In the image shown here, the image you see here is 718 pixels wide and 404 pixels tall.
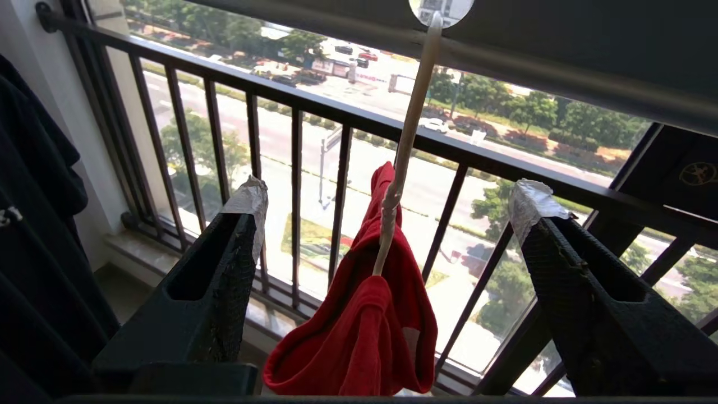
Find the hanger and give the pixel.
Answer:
(413, 113)

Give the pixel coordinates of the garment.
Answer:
(364, 325)

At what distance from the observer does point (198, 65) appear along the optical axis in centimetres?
71.6

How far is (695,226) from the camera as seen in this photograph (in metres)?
0.487

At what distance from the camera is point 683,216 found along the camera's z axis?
496mm
